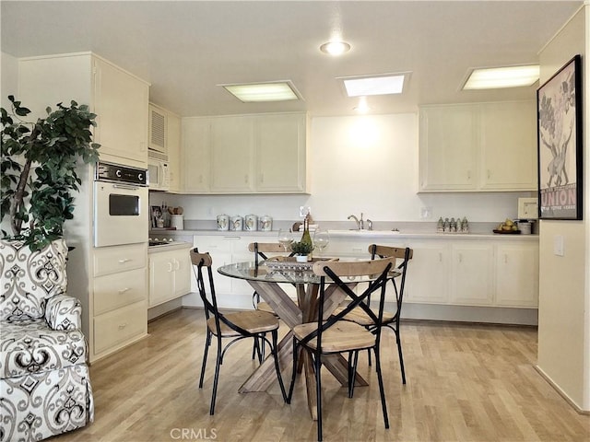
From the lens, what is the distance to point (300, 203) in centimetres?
521

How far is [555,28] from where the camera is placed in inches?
104

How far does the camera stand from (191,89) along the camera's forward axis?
397 centimetres

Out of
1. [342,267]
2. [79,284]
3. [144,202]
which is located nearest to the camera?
[342,267]

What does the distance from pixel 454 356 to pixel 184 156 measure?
369 centimetres

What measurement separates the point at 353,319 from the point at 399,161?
8.89 ft

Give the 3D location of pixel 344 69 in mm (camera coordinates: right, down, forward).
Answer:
(403, -1240, 3414)

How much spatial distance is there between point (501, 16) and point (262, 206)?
3421 mm

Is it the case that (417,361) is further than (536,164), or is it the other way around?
(536,164)

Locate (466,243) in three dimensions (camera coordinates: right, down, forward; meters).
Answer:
(1.74, 0.23, 4.21)

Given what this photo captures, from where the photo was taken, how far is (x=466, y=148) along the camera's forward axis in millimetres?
4465

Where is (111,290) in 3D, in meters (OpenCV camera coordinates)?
(-1.45, 0.55, 3.29)

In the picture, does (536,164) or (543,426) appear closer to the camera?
(543,426)

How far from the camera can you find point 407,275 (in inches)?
169

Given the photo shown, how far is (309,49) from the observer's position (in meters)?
3.00

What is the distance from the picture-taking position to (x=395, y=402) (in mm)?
2479

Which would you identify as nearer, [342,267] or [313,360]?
[342,267]

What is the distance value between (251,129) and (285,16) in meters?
2.48

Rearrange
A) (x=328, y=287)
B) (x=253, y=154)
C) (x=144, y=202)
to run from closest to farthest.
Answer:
(x=328, y=287) → (x=144, y=202) → (x=253, y=154)

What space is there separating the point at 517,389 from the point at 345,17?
2.58 m

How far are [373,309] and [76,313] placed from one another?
2.88 meters

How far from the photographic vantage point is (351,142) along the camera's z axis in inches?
200

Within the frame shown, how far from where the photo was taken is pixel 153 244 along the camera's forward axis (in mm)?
4465
